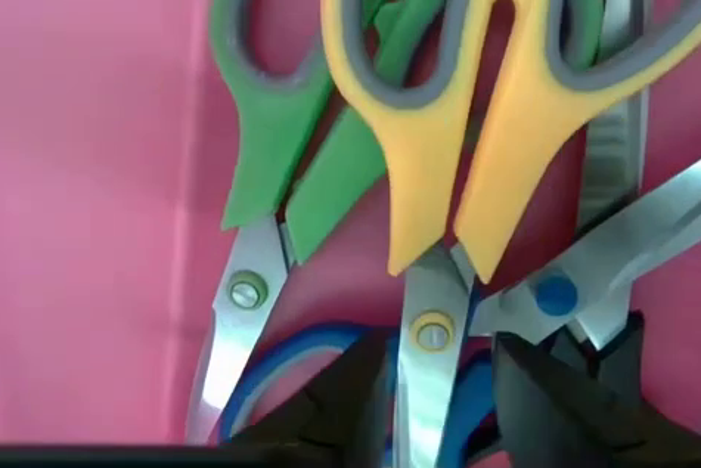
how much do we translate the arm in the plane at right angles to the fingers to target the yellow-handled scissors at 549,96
16 millimeters to the right, 54 millimeters up
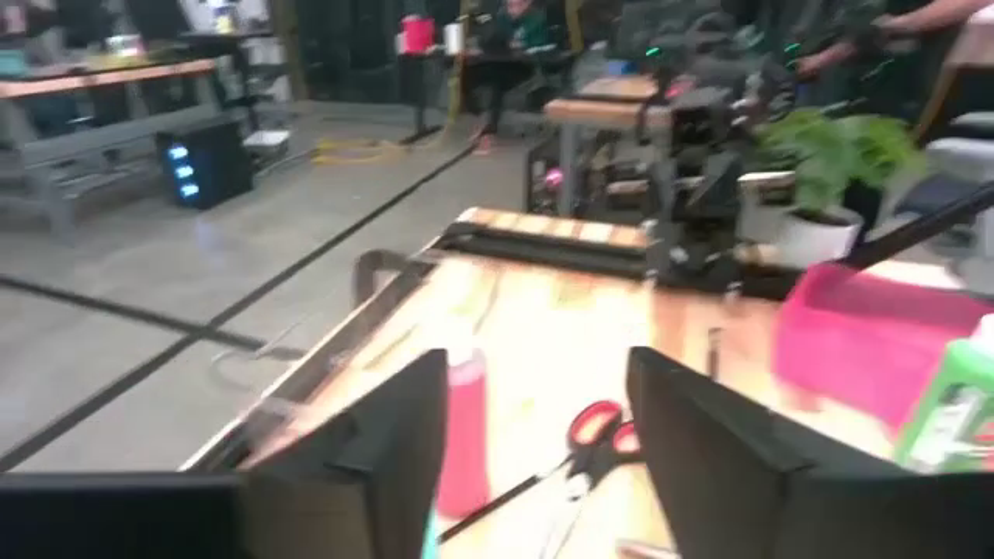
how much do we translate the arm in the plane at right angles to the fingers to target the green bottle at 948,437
315 millimeters to the right, 172 millimeters down
